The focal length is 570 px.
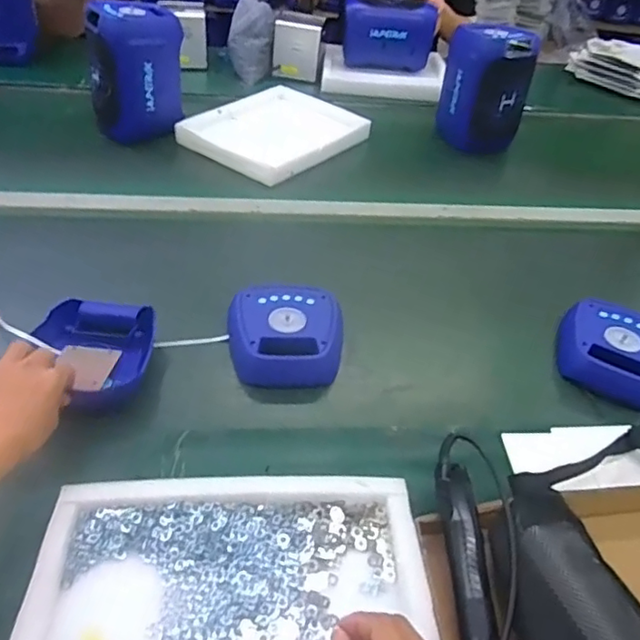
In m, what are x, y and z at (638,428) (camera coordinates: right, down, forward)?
(0.407, 0.138, 0.732)

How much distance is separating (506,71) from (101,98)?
0.855m

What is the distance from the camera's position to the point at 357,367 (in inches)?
31.82

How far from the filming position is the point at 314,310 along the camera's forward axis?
81.7 cm

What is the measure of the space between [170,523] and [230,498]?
2.46 inches

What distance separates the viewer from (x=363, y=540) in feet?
1.905

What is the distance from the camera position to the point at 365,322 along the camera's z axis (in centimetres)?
90.2

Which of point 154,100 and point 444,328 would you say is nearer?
point 444,328

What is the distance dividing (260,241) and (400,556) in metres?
0.638

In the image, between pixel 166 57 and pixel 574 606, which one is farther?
pixel 166 57

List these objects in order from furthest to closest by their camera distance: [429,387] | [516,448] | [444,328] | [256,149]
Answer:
[256,149] > [444,328] > [429,387] > [516,448]

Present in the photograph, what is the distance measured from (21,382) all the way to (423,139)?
3.697 feet

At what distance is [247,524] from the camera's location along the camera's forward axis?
1.890 ft

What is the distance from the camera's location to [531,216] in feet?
3.710

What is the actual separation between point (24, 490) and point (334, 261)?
599mm

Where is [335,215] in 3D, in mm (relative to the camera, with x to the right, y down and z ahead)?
(28, -190, 1039)

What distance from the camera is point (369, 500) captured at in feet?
1.977

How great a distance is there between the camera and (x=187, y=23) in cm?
144.2

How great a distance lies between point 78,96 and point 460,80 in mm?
852

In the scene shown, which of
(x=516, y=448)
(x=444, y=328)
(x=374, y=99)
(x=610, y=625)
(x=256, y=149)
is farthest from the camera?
(x=374, y=99)

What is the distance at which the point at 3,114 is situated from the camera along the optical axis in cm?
123.2

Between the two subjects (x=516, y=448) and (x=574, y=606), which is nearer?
(x=574, y=606)

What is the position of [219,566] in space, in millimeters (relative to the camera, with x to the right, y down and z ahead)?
(-96, 234, 547)
